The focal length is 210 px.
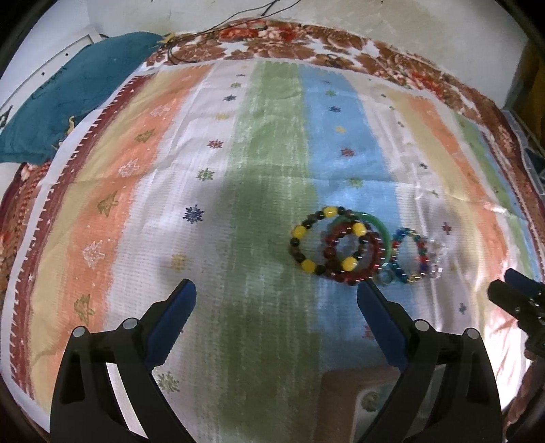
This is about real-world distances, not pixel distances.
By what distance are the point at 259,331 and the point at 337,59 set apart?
0.695 meters

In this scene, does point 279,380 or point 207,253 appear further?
point 207,253

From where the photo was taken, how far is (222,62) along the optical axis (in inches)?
16.39

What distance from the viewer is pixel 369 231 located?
0.710 feet

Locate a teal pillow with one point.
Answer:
[68, 102]

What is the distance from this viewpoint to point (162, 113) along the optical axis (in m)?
0.300

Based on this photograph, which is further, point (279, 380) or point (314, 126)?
point (314, 126)

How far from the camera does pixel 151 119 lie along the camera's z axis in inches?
11.56

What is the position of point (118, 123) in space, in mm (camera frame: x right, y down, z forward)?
(-319, -206, 296)

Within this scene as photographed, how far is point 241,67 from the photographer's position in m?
0.396

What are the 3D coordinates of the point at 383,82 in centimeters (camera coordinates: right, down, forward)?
(30.8, -41.1, 44.0)

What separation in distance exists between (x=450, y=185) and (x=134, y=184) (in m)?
0.491

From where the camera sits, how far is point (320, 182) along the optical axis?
249mm

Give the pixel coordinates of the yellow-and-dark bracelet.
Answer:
[306,238]

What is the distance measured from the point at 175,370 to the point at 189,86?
0.482 m

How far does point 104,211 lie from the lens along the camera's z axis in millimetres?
204

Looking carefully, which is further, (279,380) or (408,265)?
(408,265)

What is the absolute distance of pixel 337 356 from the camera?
0.159 m

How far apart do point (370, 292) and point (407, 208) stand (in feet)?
0.643
